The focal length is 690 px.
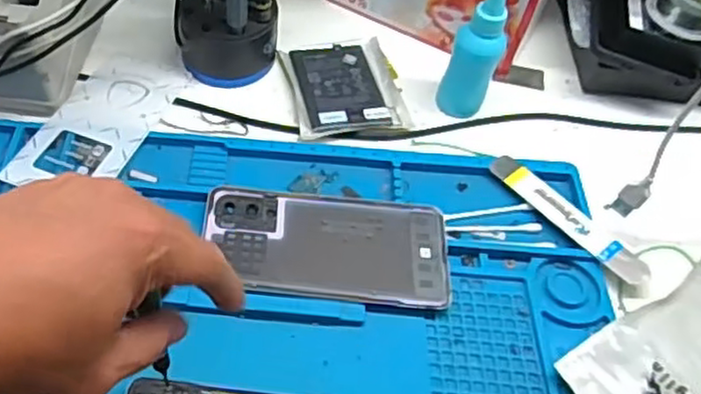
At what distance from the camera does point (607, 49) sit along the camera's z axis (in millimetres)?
547

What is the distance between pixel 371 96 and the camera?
0.548 m

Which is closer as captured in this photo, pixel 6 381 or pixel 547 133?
pixel 6 381

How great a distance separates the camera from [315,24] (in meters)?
0.600

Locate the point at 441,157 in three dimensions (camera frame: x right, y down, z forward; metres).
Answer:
(0.064, -0.030, 0.522)

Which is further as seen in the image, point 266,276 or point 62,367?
point 266,276

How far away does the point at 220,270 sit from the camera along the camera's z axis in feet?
1.016

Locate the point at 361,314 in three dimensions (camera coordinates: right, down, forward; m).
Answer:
(0.004, 0.071, 0.442)

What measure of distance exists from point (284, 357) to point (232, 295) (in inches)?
4.19

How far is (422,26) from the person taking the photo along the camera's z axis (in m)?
0.591

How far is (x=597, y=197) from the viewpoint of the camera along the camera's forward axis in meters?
0.527

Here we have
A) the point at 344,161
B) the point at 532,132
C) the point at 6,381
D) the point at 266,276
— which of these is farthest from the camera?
the point at 532,132

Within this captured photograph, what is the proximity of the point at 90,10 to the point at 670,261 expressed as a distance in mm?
420

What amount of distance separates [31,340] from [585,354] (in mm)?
324

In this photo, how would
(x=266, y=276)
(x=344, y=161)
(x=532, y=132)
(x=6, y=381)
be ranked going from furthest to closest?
(x=532, y=132)
(x=344, y=161)
(x=266, y=276)
(x=6, y=381)

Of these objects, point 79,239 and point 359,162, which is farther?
point 359,162

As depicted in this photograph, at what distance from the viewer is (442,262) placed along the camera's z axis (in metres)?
0.467

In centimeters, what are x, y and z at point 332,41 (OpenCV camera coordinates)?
(-1.7, -13.4, 58.8)

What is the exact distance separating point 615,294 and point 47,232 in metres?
0.367

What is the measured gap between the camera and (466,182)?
0.516 metres

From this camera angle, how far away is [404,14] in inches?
23.26

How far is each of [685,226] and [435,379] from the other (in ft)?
0.713
